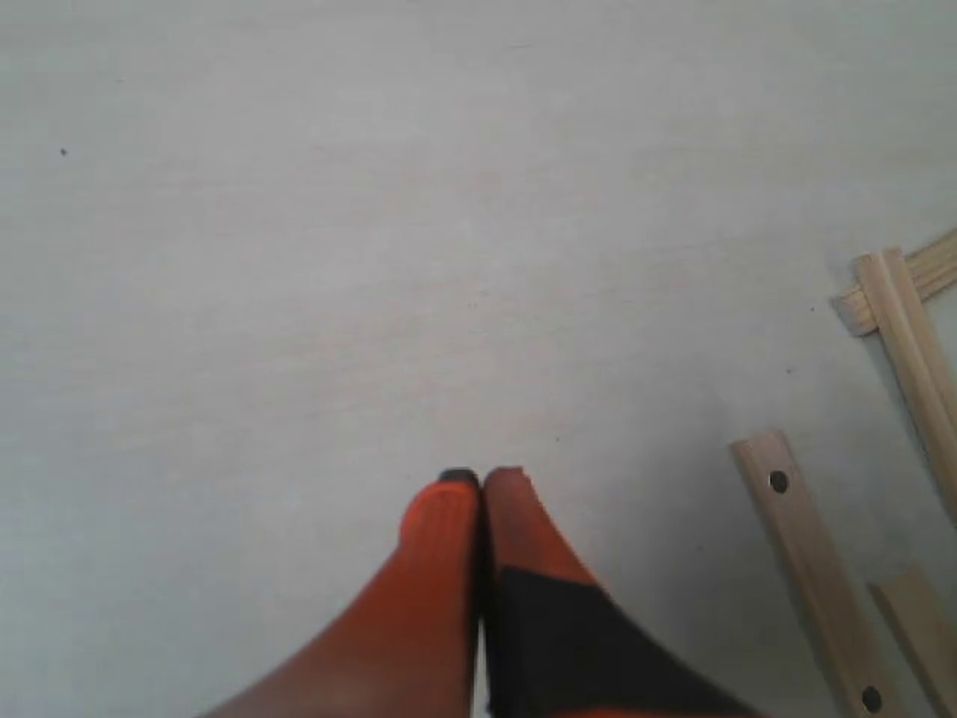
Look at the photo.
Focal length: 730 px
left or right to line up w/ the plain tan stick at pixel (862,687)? right
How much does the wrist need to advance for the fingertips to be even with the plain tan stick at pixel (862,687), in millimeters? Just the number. 92
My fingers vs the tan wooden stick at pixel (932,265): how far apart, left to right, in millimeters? right: 191
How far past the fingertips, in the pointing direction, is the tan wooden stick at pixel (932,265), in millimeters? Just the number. 203
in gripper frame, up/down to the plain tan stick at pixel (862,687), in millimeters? down: 131
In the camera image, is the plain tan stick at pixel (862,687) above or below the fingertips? below
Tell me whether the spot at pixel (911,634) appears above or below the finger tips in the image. below
